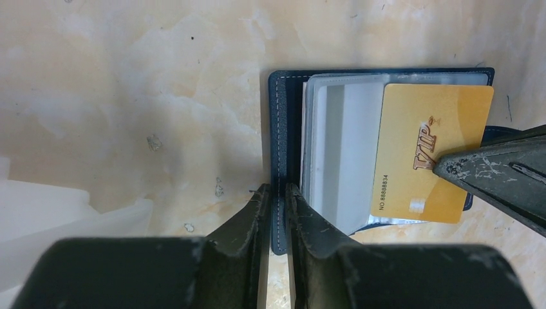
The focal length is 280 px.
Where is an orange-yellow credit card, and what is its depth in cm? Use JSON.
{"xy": [433, 114], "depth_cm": 15.6}
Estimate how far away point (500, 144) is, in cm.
14.6
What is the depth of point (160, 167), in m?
0.130
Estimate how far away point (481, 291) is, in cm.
2.9
